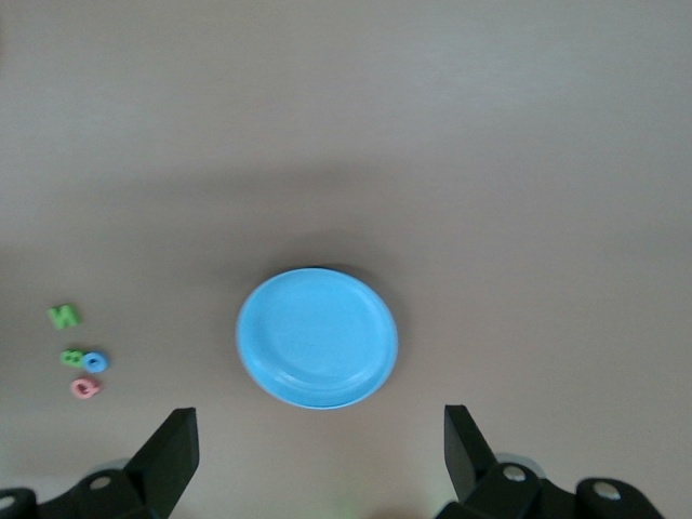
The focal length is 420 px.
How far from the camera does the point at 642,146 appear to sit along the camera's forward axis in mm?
439

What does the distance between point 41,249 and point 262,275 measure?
0.975 ft

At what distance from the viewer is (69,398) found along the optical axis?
0.622 m

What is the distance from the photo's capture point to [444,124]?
1.483 feet

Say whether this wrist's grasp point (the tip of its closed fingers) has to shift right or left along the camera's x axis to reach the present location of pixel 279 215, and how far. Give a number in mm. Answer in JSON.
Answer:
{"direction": "left", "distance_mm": 72}

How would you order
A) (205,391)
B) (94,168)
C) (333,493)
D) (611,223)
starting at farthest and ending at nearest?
(333,493) → (205,391) → (94,168) → (611,223)

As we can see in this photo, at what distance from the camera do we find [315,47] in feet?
1.442

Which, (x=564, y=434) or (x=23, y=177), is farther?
(x=564, y=434)

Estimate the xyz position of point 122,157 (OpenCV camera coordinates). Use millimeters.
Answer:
(-270, -124, 497)

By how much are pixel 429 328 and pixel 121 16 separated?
0.500 metres

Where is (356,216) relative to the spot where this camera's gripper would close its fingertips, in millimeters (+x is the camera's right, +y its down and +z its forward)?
(20, -112, 329)

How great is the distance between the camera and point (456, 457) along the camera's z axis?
0.133 meters

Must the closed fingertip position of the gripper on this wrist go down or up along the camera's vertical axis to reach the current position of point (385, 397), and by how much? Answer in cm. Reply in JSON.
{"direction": "down", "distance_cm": 12.5}

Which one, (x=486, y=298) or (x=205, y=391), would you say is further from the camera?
(x=205, y=391)

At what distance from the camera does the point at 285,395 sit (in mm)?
554

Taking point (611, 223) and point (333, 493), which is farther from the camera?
point (333, 493)

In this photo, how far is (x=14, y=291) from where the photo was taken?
1.867 ft

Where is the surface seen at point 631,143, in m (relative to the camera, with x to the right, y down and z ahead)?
(0.301, -0.125, 0.440)

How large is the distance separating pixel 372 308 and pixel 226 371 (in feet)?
0.747

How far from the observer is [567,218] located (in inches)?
18.54

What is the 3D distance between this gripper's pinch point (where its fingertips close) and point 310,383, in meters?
0.412

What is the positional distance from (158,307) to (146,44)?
0.318 meters

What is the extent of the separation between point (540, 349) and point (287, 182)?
375 millimetres

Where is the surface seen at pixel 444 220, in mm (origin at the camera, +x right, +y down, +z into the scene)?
(111, -48, 485)

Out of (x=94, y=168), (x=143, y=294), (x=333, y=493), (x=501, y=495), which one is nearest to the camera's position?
(x=501, y=495)

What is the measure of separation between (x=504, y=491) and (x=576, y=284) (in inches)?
18.17

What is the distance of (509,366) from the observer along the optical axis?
535mm
